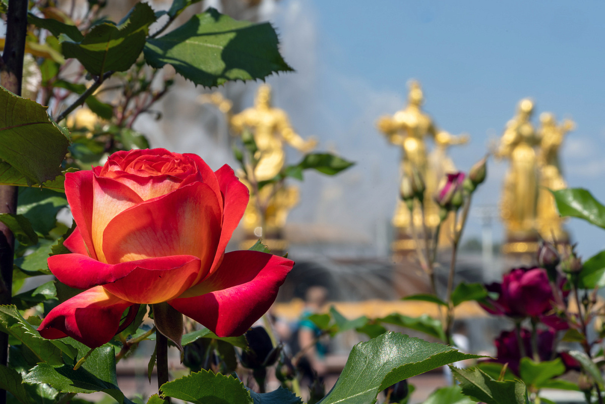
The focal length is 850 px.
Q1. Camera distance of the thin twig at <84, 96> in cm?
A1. 41.9 cm

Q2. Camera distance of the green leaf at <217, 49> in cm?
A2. 43.3 cm

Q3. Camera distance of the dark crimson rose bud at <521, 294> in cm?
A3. 55.7 cm

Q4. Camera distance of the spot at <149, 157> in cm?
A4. 34.0 cm

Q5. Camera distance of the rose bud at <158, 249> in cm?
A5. 32.2 cm

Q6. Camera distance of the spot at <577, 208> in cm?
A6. 51.8 cm

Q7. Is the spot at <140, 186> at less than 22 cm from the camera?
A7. no

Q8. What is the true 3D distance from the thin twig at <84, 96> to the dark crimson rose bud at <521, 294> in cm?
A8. 30.9 cm

